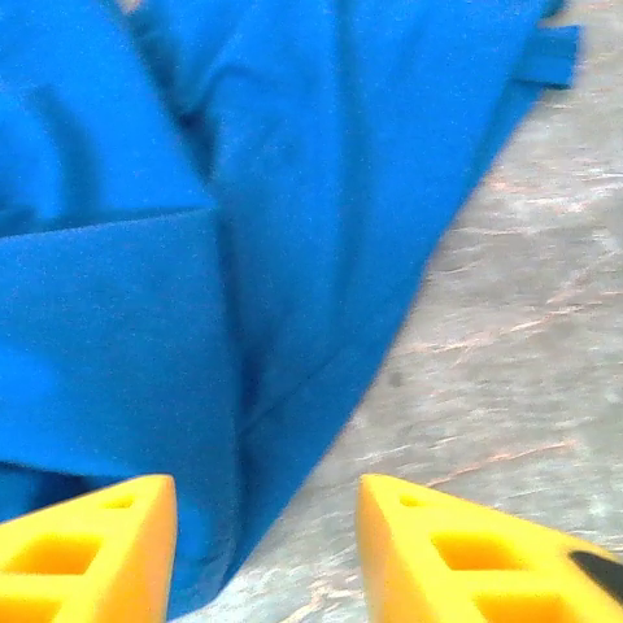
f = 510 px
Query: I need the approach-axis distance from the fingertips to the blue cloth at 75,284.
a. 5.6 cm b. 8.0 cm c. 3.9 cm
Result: b
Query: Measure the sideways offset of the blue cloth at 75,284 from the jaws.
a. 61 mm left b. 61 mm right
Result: a
